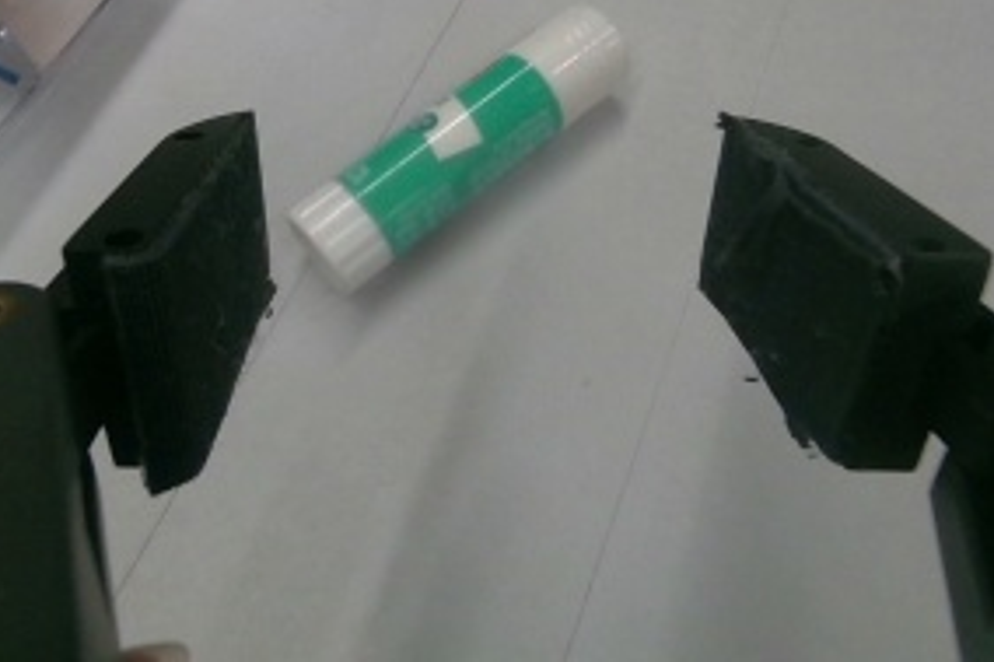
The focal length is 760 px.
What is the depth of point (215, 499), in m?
0.172
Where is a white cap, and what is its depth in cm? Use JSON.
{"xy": [330, 218], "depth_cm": 17.5}
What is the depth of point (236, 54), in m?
0.230
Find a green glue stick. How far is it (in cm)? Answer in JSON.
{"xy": [407, 183], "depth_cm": 17.9}
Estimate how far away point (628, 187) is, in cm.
20.2
